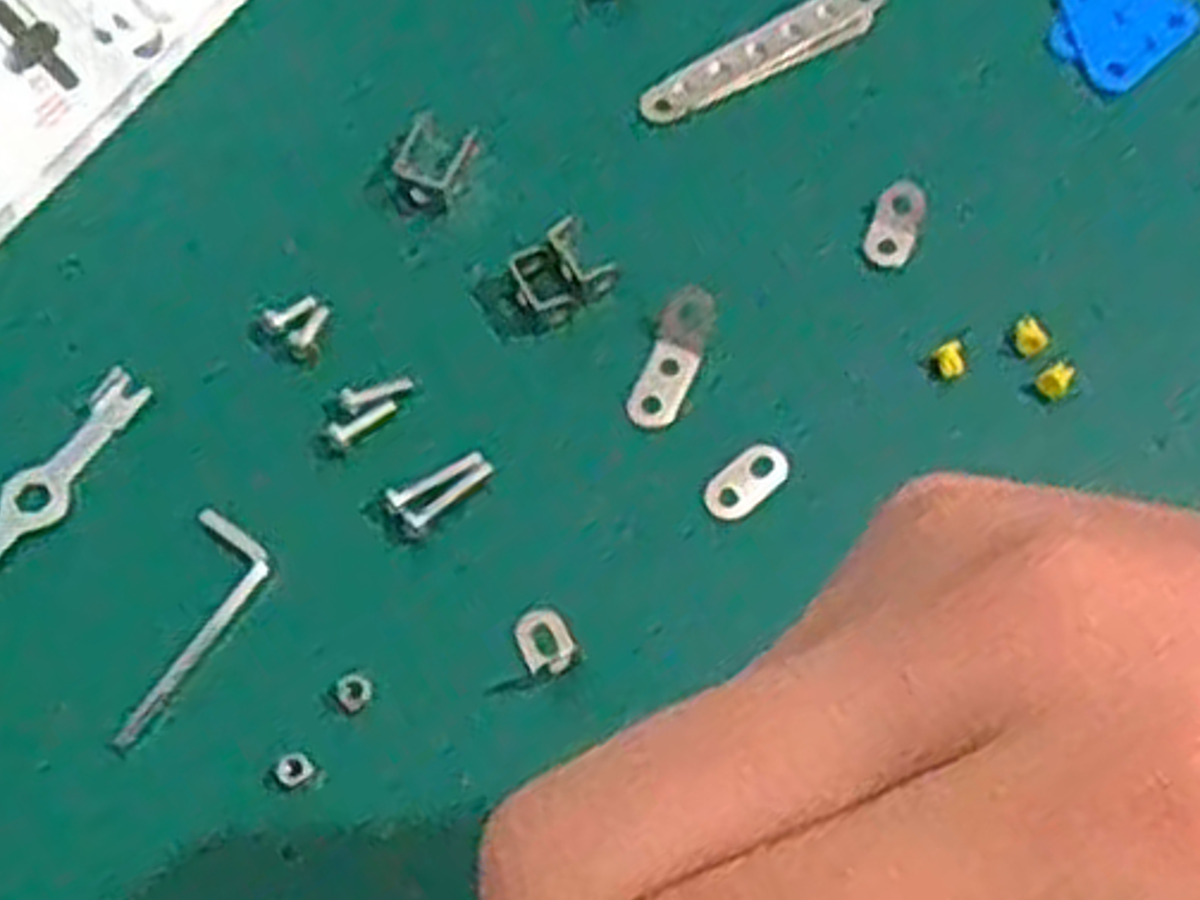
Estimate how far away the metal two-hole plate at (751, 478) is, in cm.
32.6
